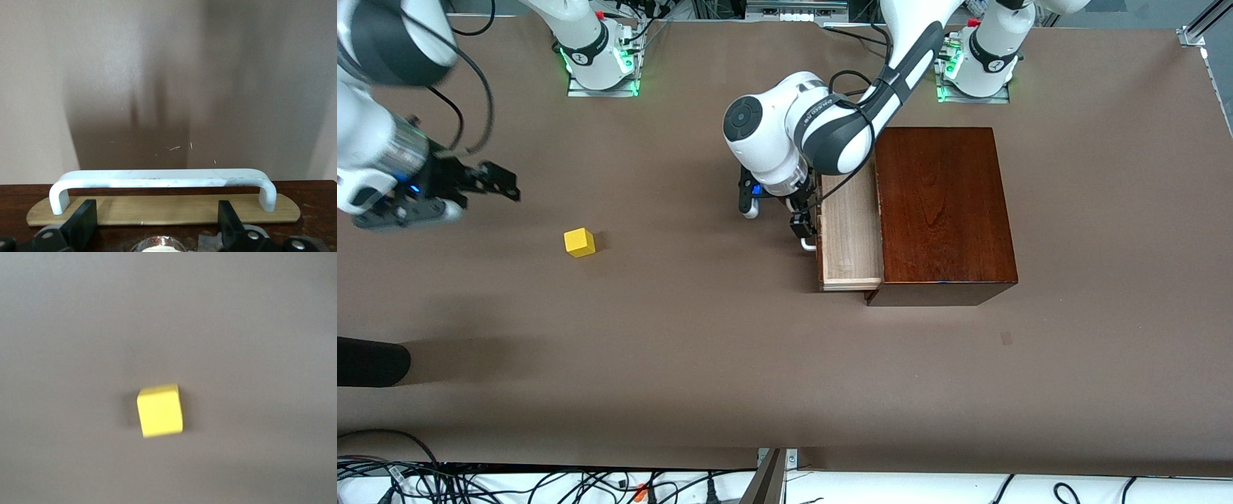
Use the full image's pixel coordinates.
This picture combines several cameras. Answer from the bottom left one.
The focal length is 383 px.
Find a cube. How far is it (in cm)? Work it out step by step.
Position in the image: (159, 411)
Opposite edges: (138, 414), (182, 407)
Span in the image = √((182 − 138)² + (414 − 407)²) = 45 px
Real span ≈ 5.3 cm
Distance from the camera = focal length × real span / span in the image = 383 × 5.3 / 45 = 45.1 cm
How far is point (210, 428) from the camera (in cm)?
50.7
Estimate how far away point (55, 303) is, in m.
0.488
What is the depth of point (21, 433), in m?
0.532
